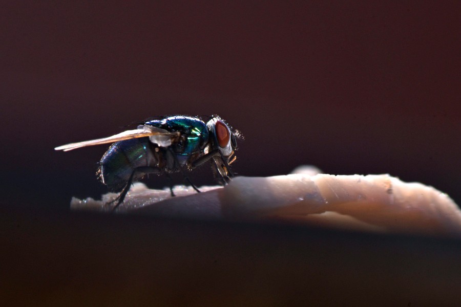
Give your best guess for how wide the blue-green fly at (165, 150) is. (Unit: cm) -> 0.5cm.
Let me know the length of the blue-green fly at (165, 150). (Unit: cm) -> 1.1cm.
